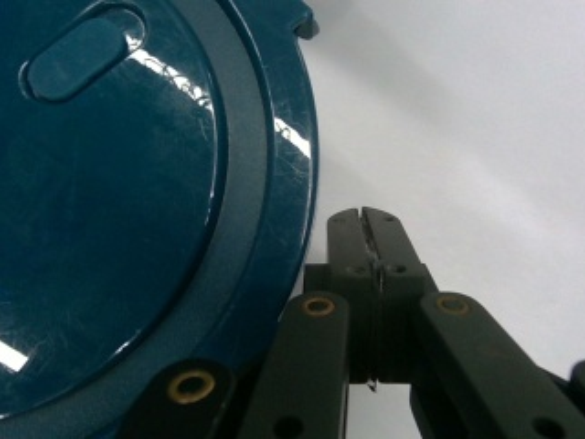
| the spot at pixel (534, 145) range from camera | 15.4 cm. |
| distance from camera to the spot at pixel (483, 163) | 15.4 cm. |
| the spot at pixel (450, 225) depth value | 15.1 cm. |
